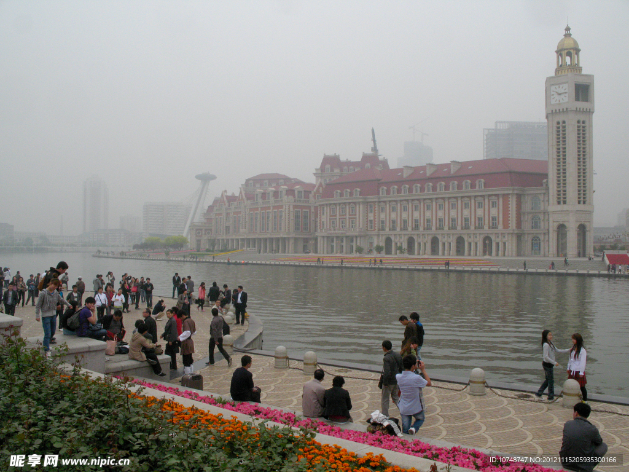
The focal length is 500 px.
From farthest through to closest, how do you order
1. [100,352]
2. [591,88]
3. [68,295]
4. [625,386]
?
[591,88] > [68,295] > [625,386] > [100,352]

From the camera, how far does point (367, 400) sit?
10695 millimetres

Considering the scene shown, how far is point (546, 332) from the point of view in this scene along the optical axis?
1059cm

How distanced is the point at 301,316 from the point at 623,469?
18684 millimetres

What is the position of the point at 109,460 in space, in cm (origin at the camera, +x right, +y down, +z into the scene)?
(-209, 229, 510)

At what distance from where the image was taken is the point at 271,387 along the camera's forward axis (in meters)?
11.7

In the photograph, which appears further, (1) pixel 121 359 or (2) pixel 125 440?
(1) pixel 121 359

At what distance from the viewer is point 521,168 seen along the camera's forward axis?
76.8 metres

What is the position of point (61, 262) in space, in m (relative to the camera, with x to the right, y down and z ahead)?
(-6.09, 0.63, 12.02)

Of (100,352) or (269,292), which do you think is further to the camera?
(269,292)

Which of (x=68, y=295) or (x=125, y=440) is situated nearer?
(x=125, y=440)

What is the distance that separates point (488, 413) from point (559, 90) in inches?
2729

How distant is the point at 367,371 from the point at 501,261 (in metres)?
56.2

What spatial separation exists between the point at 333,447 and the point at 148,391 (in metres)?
3.83

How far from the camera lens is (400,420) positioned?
934 centimetres

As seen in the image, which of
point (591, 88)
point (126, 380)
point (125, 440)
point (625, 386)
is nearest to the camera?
point (125, 440)

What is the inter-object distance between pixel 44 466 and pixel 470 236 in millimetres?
77412

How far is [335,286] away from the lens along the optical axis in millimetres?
41469

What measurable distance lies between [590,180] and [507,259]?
16247mm

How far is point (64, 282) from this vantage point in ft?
83.6

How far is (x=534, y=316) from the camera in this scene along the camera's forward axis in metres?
24.4

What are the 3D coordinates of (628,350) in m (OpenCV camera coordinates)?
(10.92, 3.98, 17.33)

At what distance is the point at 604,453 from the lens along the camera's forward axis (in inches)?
255
